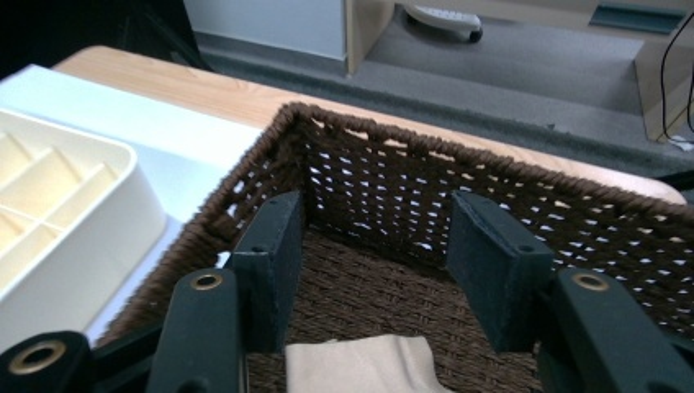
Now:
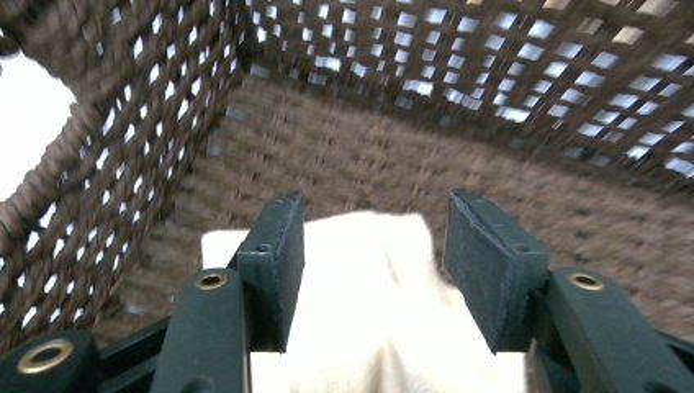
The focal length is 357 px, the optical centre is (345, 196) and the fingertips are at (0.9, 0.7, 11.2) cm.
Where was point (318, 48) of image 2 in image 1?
[357, 217]
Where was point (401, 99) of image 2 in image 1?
[411, 252]
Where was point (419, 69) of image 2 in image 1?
[424, 234]
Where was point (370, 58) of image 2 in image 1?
[392, 225]
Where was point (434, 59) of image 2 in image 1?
[434, 225]
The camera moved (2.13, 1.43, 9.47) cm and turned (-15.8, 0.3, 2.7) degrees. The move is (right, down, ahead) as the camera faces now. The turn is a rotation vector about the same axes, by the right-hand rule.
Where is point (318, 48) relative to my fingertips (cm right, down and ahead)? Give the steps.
Same point in image 1: (357, 217)
Lens distortion: small
Corrected for the turn = (357, 217) rotated by (15.8, -0.3, -2.7) degrees = (354, 117)
Parallax in y = 117 - 48 = 69 px
Pixels from centre = 117 - 196 = -79 px
Depth = (focal length * move down - pixels from centre * move ahead) / parallax = (357 * 1.43 - (-79) * 9.47) / 69 = (510.51 - (-748.13)) / 69 = 1258.64 / 69 = 18.2 cm
Right of the camera = (x - centre x) * depth / focal length = (318 - 345) * 18.2 / 357 = -1.4 cm
Down from the camera = (y - centre y) * depth / focal length = (48 - 196) * 18.2 / 357 = -7.5 cm
From the fingertips = (right, down, depth) - fingertips = (-1.4, -7.5, 18.2) - (0.9, 0.7, 11.2) = (-2.3, -8.2, 7.0) cm
Would the fingertips close on that exact spot? no
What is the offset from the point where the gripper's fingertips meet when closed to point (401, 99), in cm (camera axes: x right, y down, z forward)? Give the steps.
Same point in image 1: (411, 252)
Lens distortion: small
Corrected for the turn = (411, 252) rotated by (15.8, -0.3, -2.7) degrees = (409, 150)
Parallax in y = 150 - 99 = 51 px
Pixels from centre = 150 - 196 = -46 px
Depth = (focal length * move down - pixels from centre * move ahead) / parallax = (357 * 1.43 - (-46) * 9.47) / 51 = (510.51 - (-435.62)) / 51 = 946.13 / 51 = 18.6 cm
Right of the camera = (x - centre x) * depth / focal length = (401 - 345) * 18.6 / 357 = 2.9 cm
Down from the camera = (y - centre y) * depth / focal length = (99 - 196) * 18.6 / 357 = -5.1 cm
From the fingertips = (right, down, depth) - fingertips = (2.9, -5.1, 18.6) - (0.9, 0.7, 11.2) = (2.0, -5.8, 7.4) cm
Would the fingertips close on that exact spot? no
